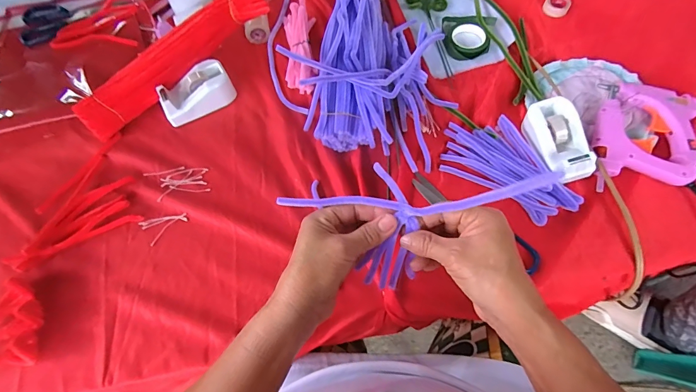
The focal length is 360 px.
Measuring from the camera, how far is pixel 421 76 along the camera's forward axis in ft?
1.59

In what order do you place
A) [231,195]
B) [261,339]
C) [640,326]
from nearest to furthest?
[261,339] < [231,195] < [640,326]

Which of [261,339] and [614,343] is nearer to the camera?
[261,339]

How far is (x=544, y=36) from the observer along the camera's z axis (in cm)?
54.9

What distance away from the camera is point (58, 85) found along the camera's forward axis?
58.5 cm

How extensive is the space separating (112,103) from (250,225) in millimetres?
252

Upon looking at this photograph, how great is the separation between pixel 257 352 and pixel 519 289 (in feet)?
0.67

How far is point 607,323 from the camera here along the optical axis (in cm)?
86.4

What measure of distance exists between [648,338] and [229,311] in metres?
0.90

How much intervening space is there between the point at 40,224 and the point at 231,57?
1.137 feet

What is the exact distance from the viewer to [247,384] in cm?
28.1

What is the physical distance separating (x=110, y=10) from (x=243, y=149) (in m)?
0.38

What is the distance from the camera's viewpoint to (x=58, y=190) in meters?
0.49

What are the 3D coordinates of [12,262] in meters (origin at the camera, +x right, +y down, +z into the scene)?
(-0.416, 0.082, 0.443)

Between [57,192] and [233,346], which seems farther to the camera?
[57,192]

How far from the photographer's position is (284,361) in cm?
30.0

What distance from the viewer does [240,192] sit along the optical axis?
1.584 ft

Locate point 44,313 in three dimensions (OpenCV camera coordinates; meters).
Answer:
(-0.360, 0.138, 0.427)

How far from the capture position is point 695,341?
0.66 m

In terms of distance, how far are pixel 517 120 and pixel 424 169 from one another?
15.5cm

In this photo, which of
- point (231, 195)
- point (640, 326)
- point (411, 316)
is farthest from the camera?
point (640, 326)

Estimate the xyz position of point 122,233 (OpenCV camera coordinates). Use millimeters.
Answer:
(-295, 49, 468)

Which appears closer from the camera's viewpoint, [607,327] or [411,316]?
[411,316]
